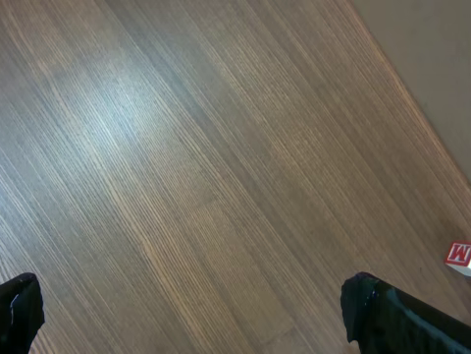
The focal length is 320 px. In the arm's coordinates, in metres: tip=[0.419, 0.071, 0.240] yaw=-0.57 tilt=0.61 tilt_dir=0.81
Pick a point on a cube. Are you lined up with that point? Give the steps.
Cube: at (470, 259)
Going straight down, the gripper lands at: (165, 243)
Error right in the image ~ 0.336 m
Error up in the image ~ -0.016 m
Image right, in the arm's axes = (cos(yaw), sin(yaw)) = (cos(-0.57), sin(-0.57)) = (0.842, -0.540)
Image up, in the arm's axes = (-sin(yaw), cos(yaw)) = (0.540, 0.842)
Move = error right * image right + error up * image up = 0.336 * (0.842, -0.540) + (-0.016) * (0.540, 0.842) = (0.274, -0.195) m
New position = tip + move = (0.419, 0.071) + (0.274, -0.195) = (0.693, -0.124) m
Distance to move = sqrt(0.274**2 + (-0.195)**2) = 0.336 m
Lined up (within 0.02 m)? 0.336 >= 0.02, so no
